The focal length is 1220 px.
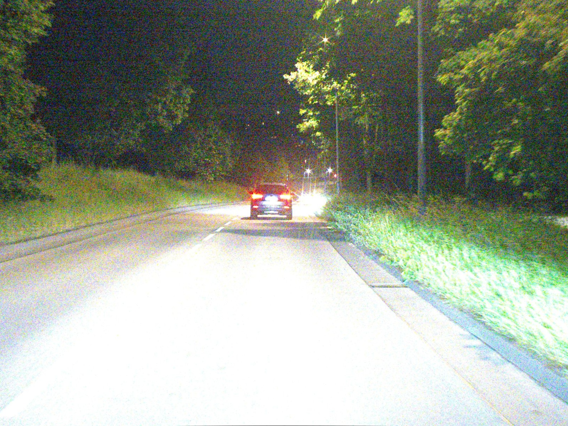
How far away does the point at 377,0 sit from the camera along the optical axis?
87.3ft

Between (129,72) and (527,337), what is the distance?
47.5m

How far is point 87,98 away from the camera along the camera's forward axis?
52375 millimetres

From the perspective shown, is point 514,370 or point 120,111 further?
point 120,111

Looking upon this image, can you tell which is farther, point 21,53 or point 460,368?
point 21,53

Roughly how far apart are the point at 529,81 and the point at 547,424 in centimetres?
634

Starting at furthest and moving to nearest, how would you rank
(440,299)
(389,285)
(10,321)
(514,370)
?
1. (389,285)
2. (440,299)
3. (10,321)
4. (514,370)

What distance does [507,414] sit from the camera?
8.12m

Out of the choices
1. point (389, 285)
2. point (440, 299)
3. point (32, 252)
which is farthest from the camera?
point (32, 252)

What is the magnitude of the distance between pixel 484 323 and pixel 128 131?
46.7 meters

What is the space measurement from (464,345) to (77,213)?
23.2m

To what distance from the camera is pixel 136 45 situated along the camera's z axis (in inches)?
2106

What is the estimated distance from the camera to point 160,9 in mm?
53961

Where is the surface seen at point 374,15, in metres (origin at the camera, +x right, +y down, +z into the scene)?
(1.95, -4.25, 26.33)

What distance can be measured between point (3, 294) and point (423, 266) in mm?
5970

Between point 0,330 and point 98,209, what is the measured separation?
81.3 ft

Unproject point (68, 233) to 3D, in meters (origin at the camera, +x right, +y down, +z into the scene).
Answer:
(-5.61, 0.52, 31.61)

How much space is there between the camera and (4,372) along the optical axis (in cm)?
962

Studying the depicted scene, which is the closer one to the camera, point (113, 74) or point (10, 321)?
point (10, 321)

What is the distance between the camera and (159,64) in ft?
181

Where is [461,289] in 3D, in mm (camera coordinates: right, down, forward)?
(2009, 864, 13791)

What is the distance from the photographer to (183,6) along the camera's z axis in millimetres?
56717

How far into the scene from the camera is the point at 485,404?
28.0 feet
